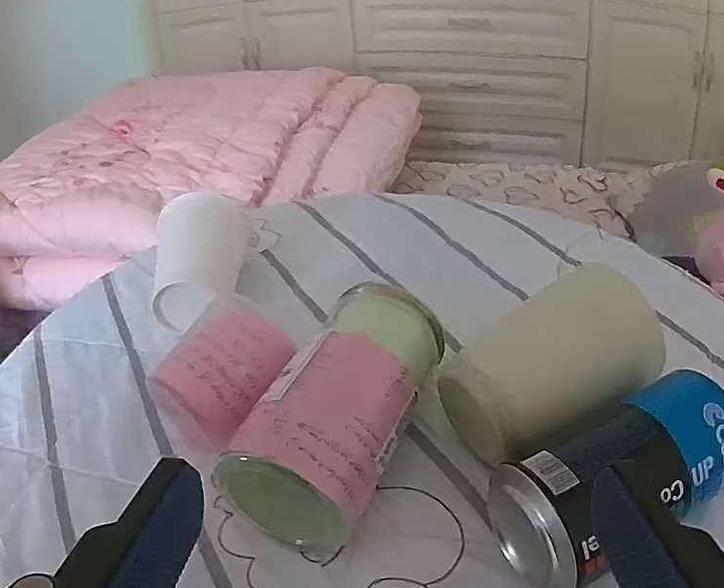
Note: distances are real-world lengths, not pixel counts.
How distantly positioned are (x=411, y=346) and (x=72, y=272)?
860 millimetres

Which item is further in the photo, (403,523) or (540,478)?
(403,523)

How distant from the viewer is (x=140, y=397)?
13.78 inches

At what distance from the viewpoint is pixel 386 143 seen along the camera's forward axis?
1.31 metres

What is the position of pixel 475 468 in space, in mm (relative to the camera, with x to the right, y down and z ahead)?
(56, 87, 288)

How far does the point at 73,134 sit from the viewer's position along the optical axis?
132.4 centimetres

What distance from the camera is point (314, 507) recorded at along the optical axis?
0.763 feet

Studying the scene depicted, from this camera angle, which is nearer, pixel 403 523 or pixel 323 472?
pixel 323 472

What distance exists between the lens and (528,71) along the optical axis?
1.82m

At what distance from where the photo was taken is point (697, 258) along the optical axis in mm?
626

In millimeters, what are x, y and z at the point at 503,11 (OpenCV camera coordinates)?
(442, -913, 1736)

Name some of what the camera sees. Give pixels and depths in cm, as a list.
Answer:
- beige cup (557, 367): 26.5 cm
- pink cup (222, 376): 29.7 cm
- pink label (324, 425): 24.5 cm
- white paper cup (198, 255): 38.2 cm
- blue can (689, 429): 22.0 cm

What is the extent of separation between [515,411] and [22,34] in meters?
3.02

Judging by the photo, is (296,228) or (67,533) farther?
(296,228)

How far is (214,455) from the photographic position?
12.25 inches

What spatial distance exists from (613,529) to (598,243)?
1.283ft

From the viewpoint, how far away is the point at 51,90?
8.547ft

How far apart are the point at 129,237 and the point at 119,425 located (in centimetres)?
65.4
